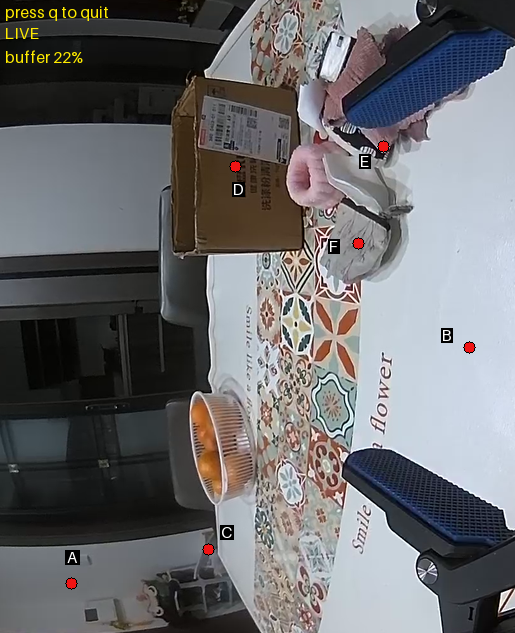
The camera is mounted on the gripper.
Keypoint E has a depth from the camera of 30.6 centimeters.
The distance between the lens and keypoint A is 172.2 centimeters.
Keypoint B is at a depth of 28.5 centimeters.
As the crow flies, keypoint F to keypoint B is 14.7 centimeters.
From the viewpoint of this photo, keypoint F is 36.6 centimeters away.
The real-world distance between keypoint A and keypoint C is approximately 88.0 centimeters.
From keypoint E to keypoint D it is 20.9 centimeters.
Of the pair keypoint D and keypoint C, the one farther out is keypoint C.
